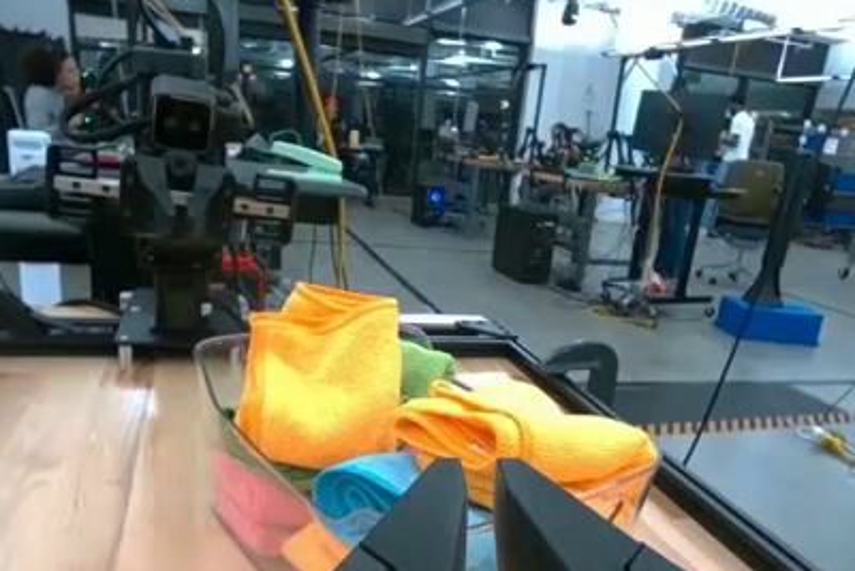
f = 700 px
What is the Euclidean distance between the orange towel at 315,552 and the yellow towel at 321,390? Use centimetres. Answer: About 8.8 cm, straight-line.
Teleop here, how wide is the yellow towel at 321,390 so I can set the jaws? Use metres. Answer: I'd say 0.085 m.
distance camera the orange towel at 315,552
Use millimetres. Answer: The orange towel at 315,552 sits about 337 mm away.
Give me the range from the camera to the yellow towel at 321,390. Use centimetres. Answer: 37.9 cm from the camera.
